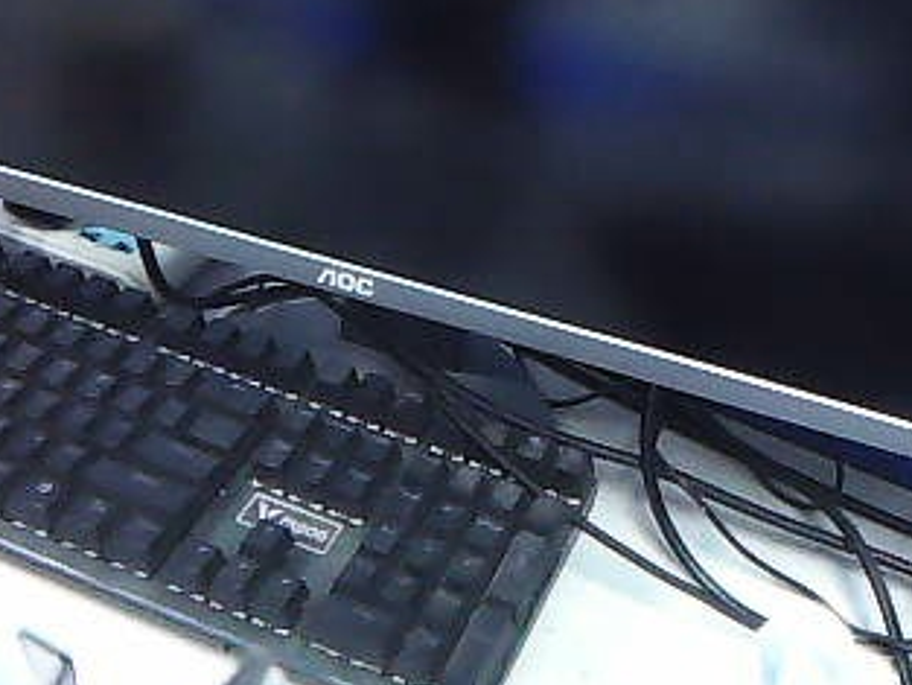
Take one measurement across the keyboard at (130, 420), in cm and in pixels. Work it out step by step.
Actual size ≈ 13.6 cm
Endpoints: (64, 578), (178, 309)
Size in the image = √((178 − 64)² + (578 − 309)²) = 292 px
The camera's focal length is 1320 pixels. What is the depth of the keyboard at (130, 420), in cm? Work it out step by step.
Depth = focal length × actual size / size in the image = 1320 × 13.6 / 292 = 61.5 cm
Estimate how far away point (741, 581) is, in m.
0.631
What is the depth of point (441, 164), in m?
0.513
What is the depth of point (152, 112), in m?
0.528
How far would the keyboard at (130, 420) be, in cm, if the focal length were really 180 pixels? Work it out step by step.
Depth = focal length × actual size / size in the image = 180 × 13.6 / 292 = 8.4 cm
